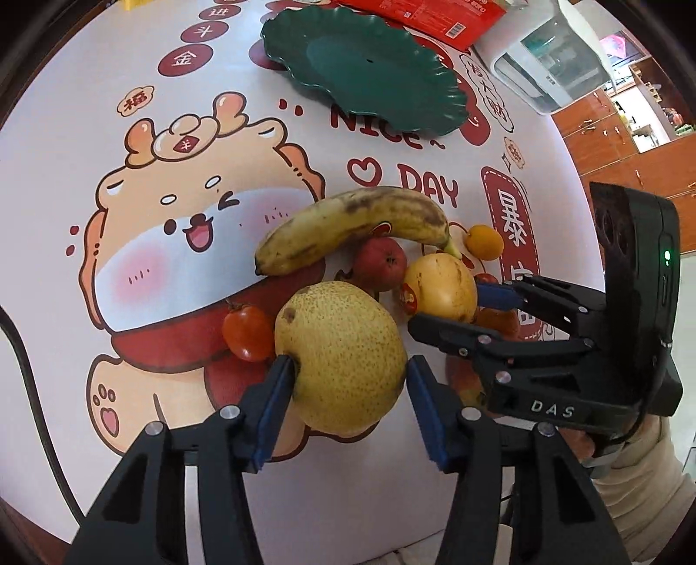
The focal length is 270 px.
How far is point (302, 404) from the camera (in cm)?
11.0
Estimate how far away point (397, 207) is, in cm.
15.7
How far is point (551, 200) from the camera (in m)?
0.33
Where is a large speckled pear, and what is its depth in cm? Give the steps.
Position in the image: (344, 342)
Endpoints: (298, 373), (399, 336)
Apparent span = sqrt((399 - 298)^2 + (373 - 336)^2) = 108 px
Actual span: about 4.6 cm
Distance = focal length * actual span / apparent span = 270 * 4.6 / 108 = 11.5 cm
